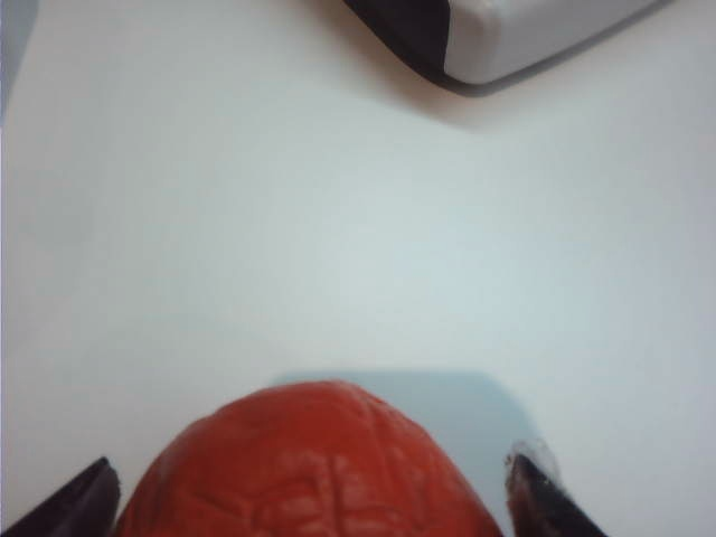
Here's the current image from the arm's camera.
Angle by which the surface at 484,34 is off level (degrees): 88
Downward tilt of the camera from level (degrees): 63
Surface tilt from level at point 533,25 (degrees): 89
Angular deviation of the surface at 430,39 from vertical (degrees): 2
